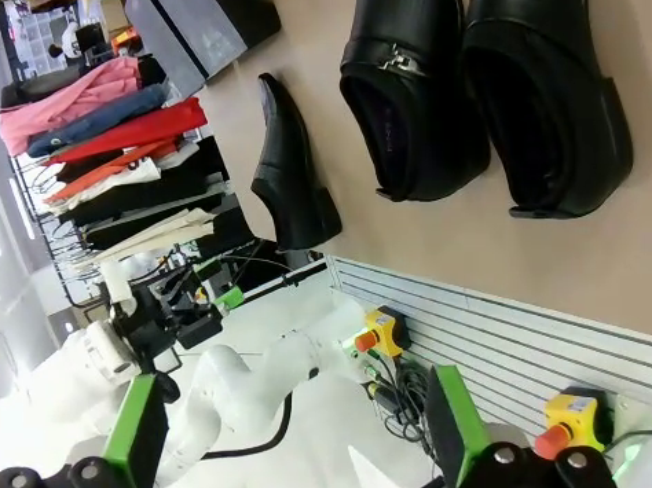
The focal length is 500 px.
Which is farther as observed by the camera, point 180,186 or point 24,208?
point 24,208

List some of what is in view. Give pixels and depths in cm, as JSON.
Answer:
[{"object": "matt black stand", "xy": [201, 21], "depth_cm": 69.2}]

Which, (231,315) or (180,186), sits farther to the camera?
(180,186)

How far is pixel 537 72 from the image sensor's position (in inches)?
9.73

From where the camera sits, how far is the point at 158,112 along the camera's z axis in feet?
6.621

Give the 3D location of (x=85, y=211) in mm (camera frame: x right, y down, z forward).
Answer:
(-1011, -139, 1943)

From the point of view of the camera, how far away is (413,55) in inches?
14.57

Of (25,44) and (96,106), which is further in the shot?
(25,44)

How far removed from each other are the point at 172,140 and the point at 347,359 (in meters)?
1.442

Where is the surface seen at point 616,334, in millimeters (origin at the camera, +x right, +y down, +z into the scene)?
(351, 109, 525)

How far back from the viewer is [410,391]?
1.060 metres

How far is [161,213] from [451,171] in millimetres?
1957

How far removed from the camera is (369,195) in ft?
2.128

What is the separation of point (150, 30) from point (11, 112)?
4.668ft

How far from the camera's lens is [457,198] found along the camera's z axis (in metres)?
0.496

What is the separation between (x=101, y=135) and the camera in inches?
74.83

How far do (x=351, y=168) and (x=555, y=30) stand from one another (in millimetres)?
425

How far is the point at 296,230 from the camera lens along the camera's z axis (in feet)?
2.401
